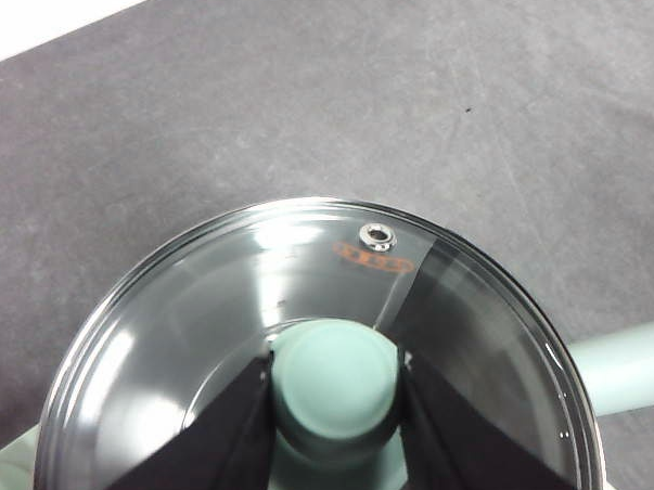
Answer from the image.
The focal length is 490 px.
Compute the norm of the vector from the steam vent at (376,237) to the spot at pixel (261,448). Report lengths in m.
~0.097 meters
Distance of the spot at pixel (387,155) from the lens? Report lengths in m.
~0.378 meters
Say the depth of the steam vent at (376,237). Report lengths in m.
~0.182 meters
What depth would a depth sensor at the camera report for the spot at pixel (331,323)? Report lengths in m.
~0.118 meters
Along the camera's viewing axis, how much farther is the spot at pixel (261,448) than the spot at pixel (144,485)? Report lengths in m.
~0.032 meters
Tell me the distance from the viewpoint to the spot at pixel (353,54). Report lengths in m.
~0.434 meters
Can you tell if the spot at pixel (373,310) is more than 0.4 meters away from the camera? (yes/no)
no
